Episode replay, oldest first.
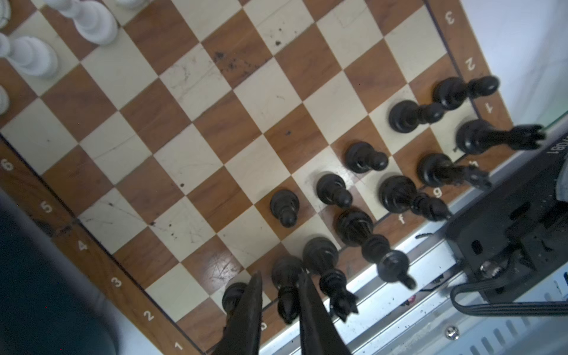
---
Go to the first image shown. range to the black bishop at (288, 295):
3.4 inches
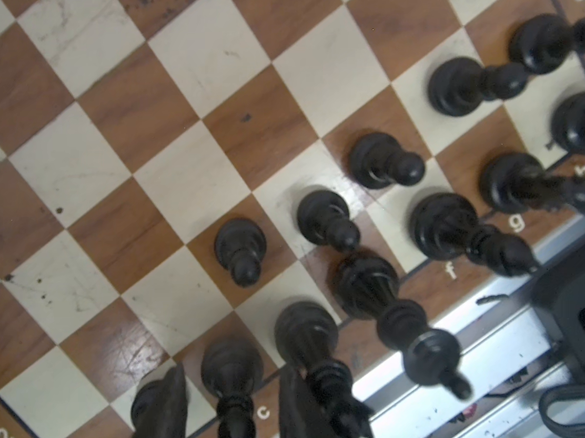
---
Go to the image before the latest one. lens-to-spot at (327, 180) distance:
4.2 inches
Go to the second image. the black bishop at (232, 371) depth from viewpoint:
4.1 inches
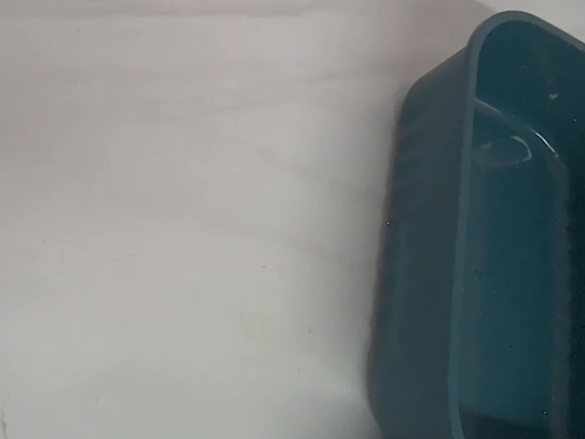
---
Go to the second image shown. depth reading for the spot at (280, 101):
4.0 inches
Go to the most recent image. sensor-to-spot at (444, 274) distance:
11.3 inches
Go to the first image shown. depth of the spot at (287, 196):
4.1 inches
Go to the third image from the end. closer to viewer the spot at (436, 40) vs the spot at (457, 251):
The spot at (436, 40)
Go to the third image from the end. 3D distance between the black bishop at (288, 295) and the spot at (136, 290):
3.5 inches
